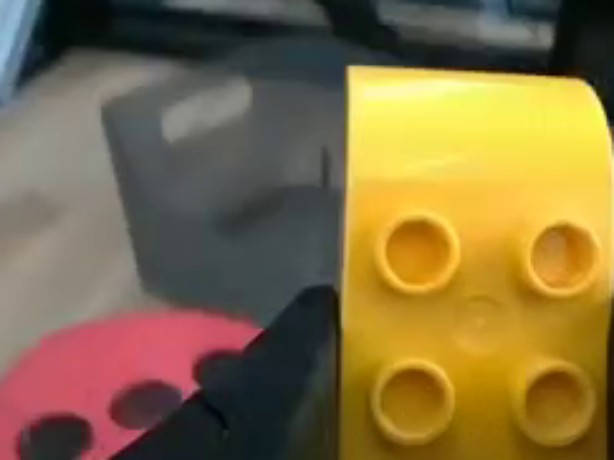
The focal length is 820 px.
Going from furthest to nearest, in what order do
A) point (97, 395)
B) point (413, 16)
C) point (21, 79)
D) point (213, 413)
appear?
1. point (413, 16)
2. point (21, 79)
3. point (97, 395)
4. point (213, 413)

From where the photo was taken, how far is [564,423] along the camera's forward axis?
8.9cm

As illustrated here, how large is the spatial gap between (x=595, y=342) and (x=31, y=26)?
529 mm

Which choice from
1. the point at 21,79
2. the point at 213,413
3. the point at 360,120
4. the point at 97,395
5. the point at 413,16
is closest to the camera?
the point at 213,413

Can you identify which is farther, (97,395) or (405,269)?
(97,395)

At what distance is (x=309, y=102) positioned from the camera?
429 millimetres

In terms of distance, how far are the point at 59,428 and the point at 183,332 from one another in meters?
0.042

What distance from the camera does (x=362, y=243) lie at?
90 millimetres

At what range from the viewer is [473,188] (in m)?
0.089

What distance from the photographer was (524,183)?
89 millimetres

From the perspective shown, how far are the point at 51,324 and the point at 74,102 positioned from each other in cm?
21.9

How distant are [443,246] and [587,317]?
1.9cm

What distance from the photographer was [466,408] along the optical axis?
0.294ft

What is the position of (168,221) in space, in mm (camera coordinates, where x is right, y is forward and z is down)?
(-53, 330, -4)

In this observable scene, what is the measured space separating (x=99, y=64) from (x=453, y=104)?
0.526m

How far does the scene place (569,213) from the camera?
88 millimetres

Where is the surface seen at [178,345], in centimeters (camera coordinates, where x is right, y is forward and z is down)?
(-3.3, 22.4, 3.0)

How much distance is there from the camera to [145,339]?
22.6cm

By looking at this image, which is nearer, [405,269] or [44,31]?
[405,269]

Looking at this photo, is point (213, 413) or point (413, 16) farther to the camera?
point (413, 16)

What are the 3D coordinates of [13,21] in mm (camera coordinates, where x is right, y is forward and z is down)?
(-184, 537, -133)

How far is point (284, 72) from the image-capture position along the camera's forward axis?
41.7 cm

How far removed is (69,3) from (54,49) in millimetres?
35
